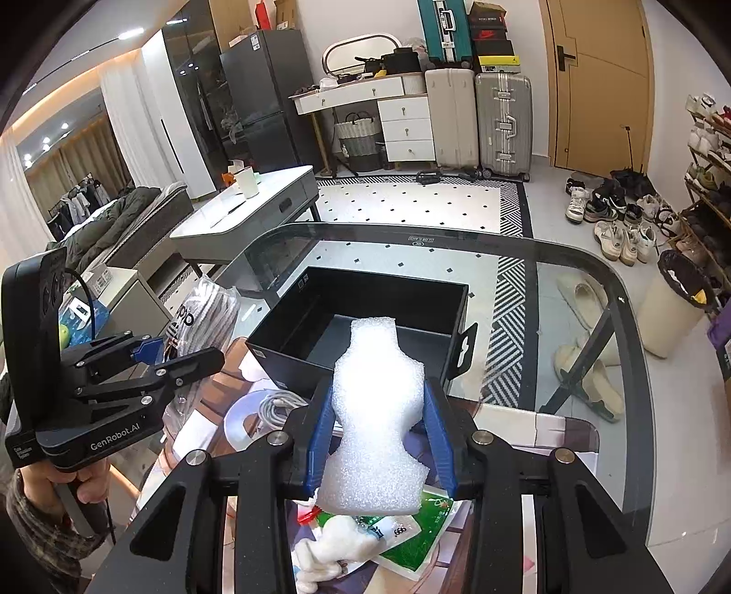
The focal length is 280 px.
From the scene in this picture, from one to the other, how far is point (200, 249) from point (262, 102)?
58.87 inches

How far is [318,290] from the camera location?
31.9 cm

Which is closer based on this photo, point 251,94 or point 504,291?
point 504,291

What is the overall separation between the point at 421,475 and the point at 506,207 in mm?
1499

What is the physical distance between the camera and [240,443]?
24.1cm

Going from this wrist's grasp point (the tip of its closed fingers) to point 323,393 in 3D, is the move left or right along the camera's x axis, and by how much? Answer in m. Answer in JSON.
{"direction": "left", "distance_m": 0.022}

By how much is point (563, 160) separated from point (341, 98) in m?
1.73

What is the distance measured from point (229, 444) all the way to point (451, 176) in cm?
185.7

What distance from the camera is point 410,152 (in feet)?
5.50

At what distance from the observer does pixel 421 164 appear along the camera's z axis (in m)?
1.79

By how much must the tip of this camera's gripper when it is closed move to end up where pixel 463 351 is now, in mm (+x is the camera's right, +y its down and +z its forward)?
(72, -6, 107)

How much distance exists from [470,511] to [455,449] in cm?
16.2

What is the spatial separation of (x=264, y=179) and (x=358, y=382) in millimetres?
1413

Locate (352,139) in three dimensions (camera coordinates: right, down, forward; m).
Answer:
(-0.194, -1.302, 1.755)

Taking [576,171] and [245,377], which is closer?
[245,377]

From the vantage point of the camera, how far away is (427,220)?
50.97 inches

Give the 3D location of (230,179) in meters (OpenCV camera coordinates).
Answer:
(-1.353, -1.248, 2.076)

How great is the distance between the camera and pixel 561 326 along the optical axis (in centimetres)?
75.9

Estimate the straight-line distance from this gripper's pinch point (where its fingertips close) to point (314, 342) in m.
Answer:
0.20

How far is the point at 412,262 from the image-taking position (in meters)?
1.08

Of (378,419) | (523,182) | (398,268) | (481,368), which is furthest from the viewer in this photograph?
(523,182)

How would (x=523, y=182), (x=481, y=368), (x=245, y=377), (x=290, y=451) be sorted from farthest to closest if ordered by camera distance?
(x=523, y=182) → (x=481, y=368) → (x=245, y=377) → (x=290, y=451)

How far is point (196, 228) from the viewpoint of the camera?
3.194ft

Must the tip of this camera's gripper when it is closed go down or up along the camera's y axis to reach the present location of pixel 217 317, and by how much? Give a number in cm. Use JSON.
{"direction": "up", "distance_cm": 3.6}

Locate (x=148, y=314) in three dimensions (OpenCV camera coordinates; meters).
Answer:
(-0.637, -0.006, 0.578)

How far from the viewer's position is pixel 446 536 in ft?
0.53
